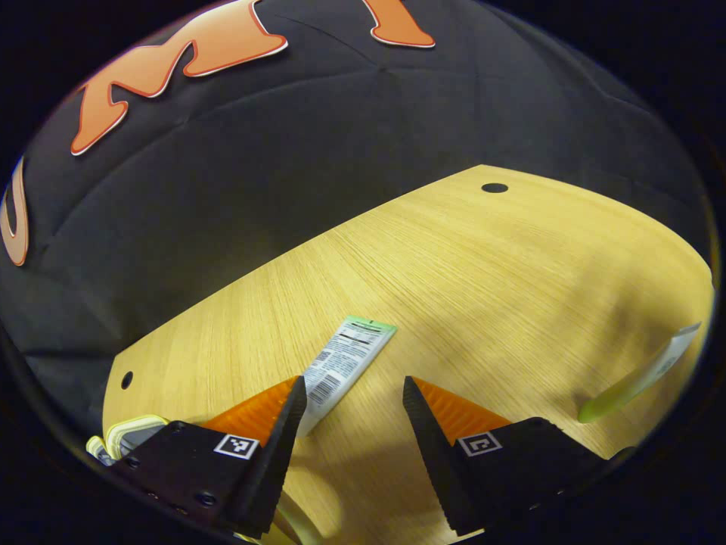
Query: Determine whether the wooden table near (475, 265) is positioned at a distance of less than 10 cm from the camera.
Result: no
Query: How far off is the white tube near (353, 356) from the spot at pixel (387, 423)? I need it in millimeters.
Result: About 80 mm.
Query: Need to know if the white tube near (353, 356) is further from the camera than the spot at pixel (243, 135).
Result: no
